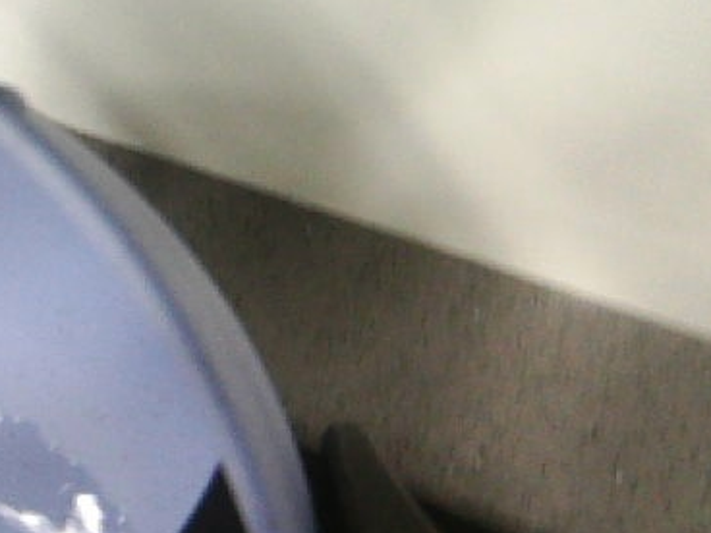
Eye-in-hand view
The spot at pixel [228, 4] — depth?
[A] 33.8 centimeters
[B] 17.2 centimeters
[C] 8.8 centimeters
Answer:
[A] 33.8 centimeters
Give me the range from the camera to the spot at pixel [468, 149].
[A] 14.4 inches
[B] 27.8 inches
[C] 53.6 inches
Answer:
[A] 14.4 inches
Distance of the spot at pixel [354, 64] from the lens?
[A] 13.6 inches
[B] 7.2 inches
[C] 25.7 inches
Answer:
[A] 13.6 inches
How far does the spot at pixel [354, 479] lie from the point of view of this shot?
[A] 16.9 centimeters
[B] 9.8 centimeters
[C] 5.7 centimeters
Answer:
[B] 9.8 centimeters
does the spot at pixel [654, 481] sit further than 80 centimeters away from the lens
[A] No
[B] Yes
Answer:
[A] No
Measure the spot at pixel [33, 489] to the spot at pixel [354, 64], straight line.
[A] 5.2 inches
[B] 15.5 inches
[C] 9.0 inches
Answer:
[C] 9.0 inches
